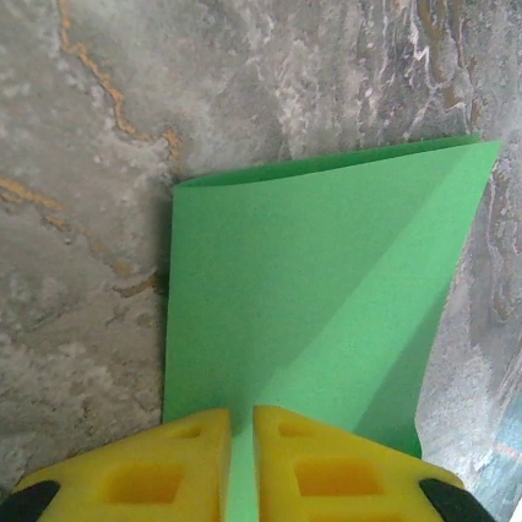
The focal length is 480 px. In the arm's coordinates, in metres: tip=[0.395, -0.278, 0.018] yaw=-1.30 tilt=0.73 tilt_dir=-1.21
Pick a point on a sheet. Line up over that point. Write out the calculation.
Sheet: pixel (321, 313)
Spot straight below the gripper: (230, 428)
Error right in the image ≈ 0.024 m
Error up in the image ≈ 0.017 m
Image right, in the arm's axes = (cos(yaw), sin(yaw)) = (cos(-1.30), sin(-1.30)) = (0.267, -0.964)
Image up, in the arm's axes = (-sin(yaw), cos(yaw)) = (0.964, 0.267)
Move = error right × image right + error up × image up = 0.024 × (0.267, -0.964) + 0.017 × (0.964, 0.267) = (0.023, -0.019) m
New position = tip + move = (0.395, -0.278) + (0.023, -0.019) = (0.418, -0.297) m
Length of the move = √(0.023² + (-0.019)²) = 0.030 m
Lined up before the move (within 0.02 m)? 0.030 ≥ 0.02, so no
